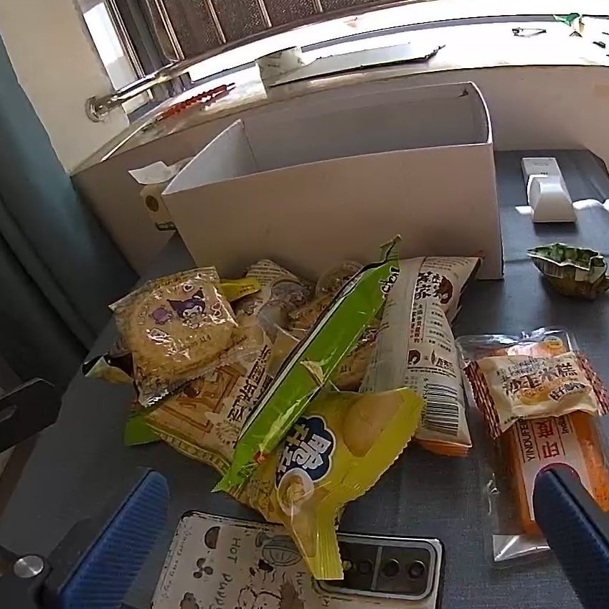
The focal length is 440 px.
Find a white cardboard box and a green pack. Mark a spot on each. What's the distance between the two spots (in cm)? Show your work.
White cardboard box: at (309, 184), depth: about 32.3 cm
Green pack: at (337, 333), depth: about 19.8 cm
Difference across the image: about 12.1 cm
Depth difference = 32.3 - 19.8 = 12.5 cm
Total distance = sqrt(difference across the image^2 + depth difference^2) = sqrt(12.1^2 + 12.5^2) = 17.4 cm
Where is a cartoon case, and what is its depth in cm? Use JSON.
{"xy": [237, 582], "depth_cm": 21.5}
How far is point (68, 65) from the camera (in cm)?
67.3
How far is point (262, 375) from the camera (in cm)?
29.5
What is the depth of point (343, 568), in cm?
21.0
